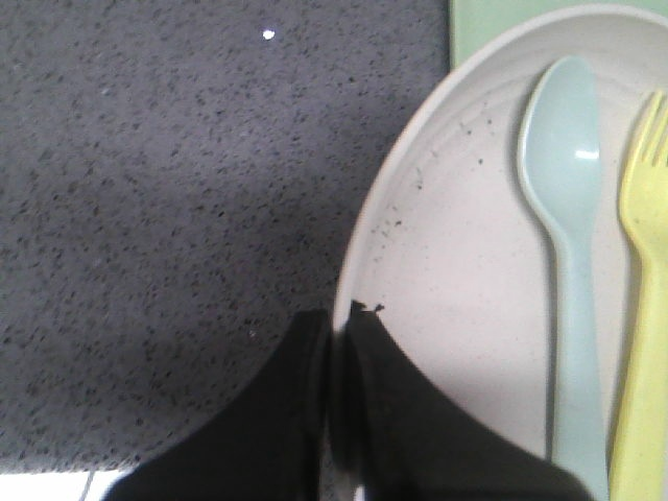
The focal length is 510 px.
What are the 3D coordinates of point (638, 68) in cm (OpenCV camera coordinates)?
(10.5, -5.5, 17.8)

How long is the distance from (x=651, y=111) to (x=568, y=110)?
0.038 m

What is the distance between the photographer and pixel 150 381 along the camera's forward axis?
21.1 centimetres

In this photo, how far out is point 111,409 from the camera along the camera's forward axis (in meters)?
0.205

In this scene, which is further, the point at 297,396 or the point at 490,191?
the point at 490,191

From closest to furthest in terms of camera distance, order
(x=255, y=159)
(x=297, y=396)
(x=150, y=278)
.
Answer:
1. (x=297, y=396)
2. (x=150, y=278)
3. (x=255, y=159)

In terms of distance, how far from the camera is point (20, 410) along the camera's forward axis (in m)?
0.196

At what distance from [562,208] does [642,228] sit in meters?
0.040

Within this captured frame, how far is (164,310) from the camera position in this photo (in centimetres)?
21.9

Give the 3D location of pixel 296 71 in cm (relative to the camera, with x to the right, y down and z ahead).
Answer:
(-2.0, -8.1, 26.6)

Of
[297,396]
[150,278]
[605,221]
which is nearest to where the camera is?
[297,396]

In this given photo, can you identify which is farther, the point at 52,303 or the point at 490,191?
the point at 52,303

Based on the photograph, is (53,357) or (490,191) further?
(53,357)

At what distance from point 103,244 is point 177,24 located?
11.4cm

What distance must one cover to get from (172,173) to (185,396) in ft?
0.320

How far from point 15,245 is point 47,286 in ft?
0.069

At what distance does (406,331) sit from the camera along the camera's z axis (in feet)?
0.496

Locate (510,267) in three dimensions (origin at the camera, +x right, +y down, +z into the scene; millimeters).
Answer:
(59, 13, 171)

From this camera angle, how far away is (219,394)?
0.217 meters

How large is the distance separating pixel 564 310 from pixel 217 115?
174 mm

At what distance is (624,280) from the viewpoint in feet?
0.643

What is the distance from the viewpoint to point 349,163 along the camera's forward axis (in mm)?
262

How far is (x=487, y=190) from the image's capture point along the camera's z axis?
0.166m
